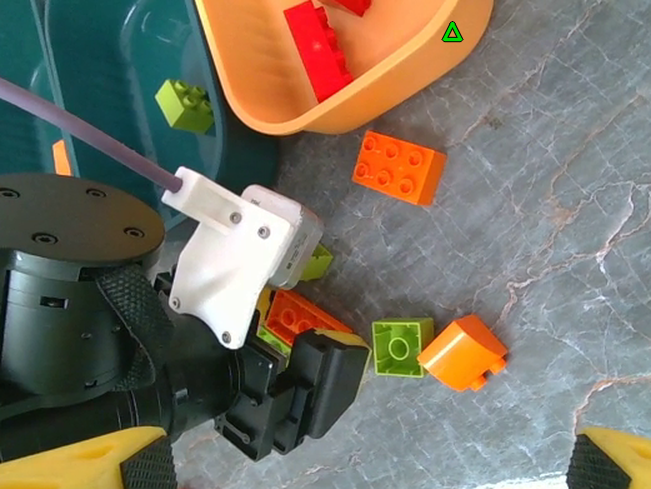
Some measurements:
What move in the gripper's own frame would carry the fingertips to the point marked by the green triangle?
39 mm right, 71 mm up and 184 mm forward
